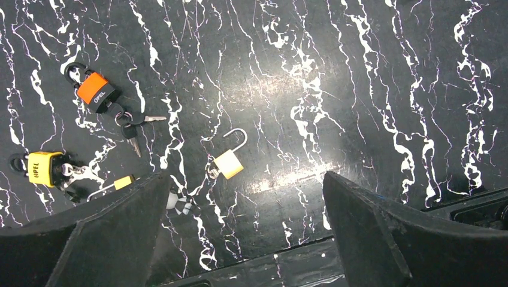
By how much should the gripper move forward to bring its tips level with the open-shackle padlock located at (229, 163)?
The open-shackle padlock located at (229, 163): 146 millimeters.

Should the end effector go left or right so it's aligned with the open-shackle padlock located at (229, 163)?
Hmm, left.

